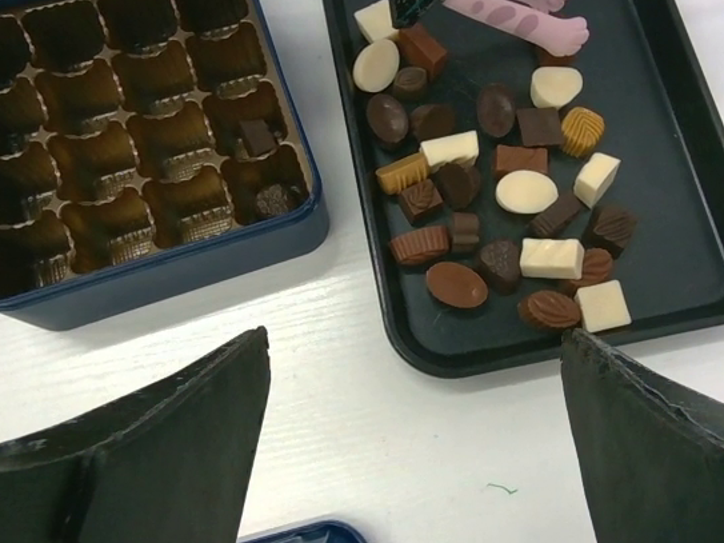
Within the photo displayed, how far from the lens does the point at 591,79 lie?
0.39 m

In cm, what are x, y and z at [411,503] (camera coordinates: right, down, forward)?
(2.8, 12.8, 31.6)

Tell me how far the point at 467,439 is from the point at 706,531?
0.26m

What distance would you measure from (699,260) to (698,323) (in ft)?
0.17

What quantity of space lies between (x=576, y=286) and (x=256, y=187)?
0.20 m

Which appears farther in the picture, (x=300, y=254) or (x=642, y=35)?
(x=642, y=35)

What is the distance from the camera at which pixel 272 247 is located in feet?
1.09

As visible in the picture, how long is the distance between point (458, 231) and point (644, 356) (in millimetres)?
138

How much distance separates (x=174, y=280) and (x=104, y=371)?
6.8 centimetres

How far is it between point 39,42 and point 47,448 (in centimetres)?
36.7

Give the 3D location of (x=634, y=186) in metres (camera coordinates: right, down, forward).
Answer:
(0.182, -0.057, 0.367)

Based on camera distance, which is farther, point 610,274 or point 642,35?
point 642,35

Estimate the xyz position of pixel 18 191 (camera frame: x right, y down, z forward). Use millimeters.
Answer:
(-201, -47, 360)

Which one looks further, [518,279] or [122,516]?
[518,279]

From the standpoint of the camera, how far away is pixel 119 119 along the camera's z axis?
0.33 metres

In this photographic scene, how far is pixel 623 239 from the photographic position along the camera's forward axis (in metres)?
0.34

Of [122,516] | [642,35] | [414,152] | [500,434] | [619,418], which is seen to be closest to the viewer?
[122,516]

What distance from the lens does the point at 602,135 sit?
14.90 inches

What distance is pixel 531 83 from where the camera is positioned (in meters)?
0.39

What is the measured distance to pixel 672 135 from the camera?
0.38m

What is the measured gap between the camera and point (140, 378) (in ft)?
1.12

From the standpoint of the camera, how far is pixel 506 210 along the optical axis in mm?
351

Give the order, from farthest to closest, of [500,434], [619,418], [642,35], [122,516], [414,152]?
1. [642,35]
2. [414,152]
3. [500,434]
4. [619,418]
5. [122,516]
